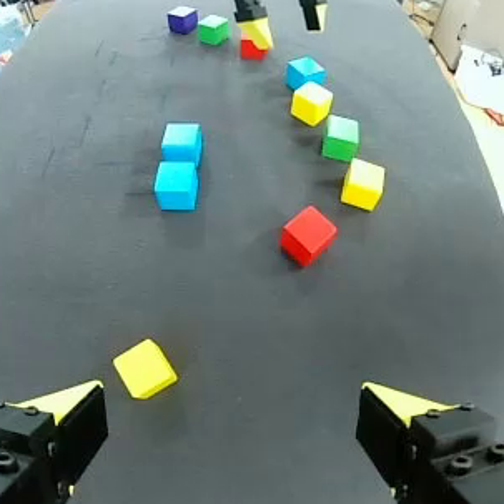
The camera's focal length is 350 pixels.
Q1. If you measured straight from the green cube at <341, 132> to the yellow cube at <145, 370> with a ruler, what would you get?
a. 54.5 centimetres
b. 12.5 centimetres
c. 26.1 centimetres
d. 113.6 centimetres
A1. c

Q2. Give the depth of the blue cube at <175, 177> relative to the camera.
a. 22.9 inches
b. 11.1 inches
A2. b

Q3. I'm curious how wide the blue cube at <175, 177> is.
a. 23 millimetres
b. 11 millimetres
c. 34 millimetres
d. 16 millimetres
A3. c

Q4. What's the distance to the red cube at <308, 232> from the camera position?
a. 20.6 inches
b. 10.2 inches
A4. b

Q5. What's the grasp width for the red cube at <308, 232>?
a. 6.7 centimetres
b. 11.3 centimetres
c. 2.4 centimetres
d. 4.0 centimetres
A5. d

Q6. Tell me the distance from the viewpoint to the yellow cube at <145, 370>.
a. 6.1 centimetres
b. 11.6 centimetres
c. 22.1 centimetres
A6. c

